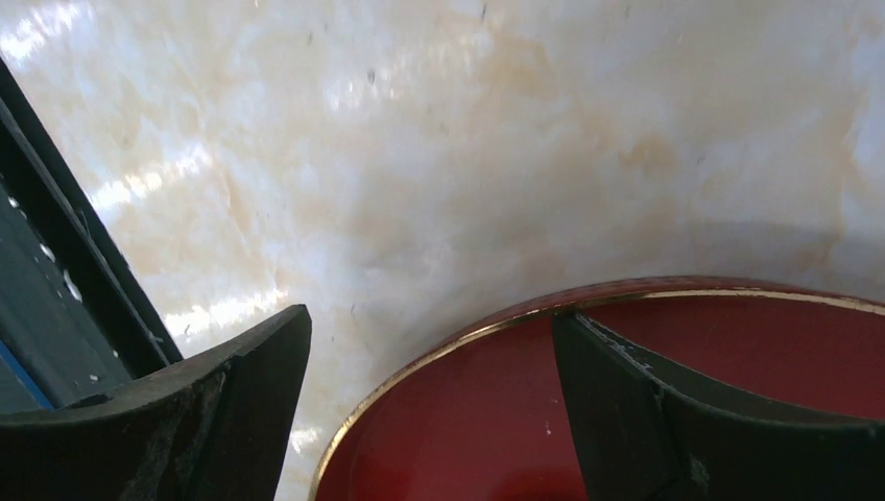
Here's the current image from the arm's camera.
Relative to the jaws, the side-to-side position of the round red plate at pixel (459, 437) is 1 centimeter to the right.
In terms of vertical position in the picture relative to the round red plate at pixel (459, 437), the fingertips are further up.
